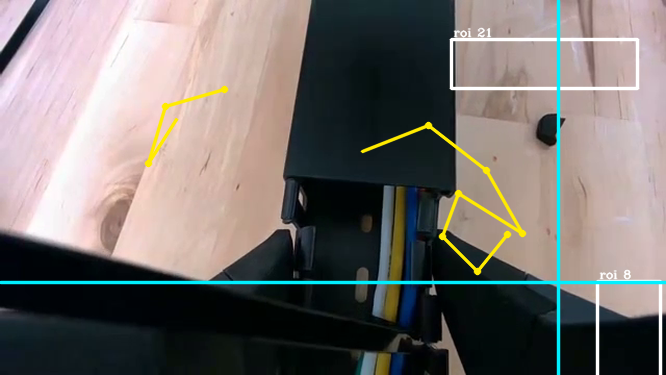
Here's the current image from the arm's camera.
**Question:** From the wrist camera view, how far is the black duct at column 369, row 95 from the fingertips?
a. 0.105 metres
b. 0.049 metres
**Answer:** b.

